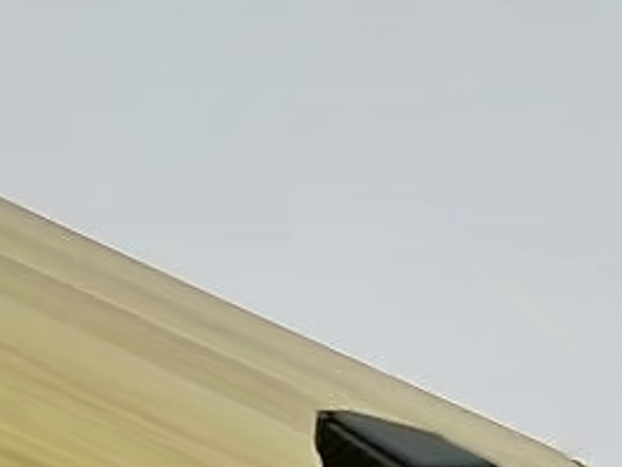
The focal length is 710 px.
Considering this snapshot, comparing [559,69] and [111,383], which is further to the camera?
[559,69]

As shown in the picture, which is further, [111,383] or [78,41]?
[78,41]

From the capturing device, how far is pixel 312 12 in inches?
26.30

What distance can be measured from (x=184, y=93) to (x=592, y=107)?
353 millimetres

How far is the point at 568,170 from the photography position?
728 mm

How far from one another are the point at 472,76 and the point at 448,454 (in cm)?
65.1

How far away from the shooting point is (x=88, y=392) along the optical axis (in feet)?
1.19

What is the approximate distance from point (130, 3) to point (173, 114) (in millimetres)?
97

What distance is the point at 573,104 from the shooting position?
72.0 centimetres

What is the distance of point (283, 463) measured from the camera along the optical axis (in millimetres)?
402

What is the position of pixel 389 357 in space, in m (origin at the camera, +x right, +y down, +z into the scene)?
(0.077, 0.122, 0.729)

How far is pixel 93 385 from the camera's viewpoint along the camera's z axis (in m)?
0.37

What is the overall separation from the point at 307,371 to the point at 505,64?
313 mm

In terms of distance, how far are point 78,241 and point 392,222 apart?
0.29 metres

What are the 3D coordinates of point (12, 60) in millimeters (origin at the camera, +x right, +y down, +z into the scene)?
(-263, -157, 633)

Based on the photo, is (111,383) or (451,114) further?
(451,114)

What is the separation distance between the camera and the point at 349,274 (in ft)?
2.33

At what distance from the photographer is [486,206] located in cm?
72.1

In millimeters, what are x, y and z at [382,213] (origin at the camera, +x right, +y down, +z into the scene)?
(63, -16, 706)

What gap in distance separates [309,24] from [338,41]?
1.11 inches

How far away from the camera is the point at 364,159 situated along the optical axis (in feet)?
2.28
